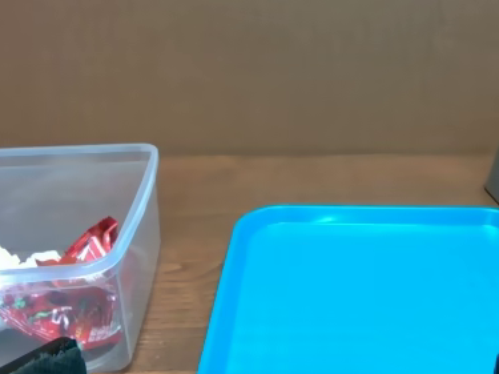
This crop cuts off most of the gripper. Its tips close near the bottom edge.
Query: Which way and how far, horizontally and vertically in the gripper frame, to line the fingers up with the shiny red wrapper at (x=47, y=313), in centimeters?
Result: 14.1 centimeters left, then 9.2 centimeters down
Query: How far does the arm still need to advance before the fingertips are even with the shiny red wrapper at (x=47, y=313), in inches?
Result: 5.0 inches
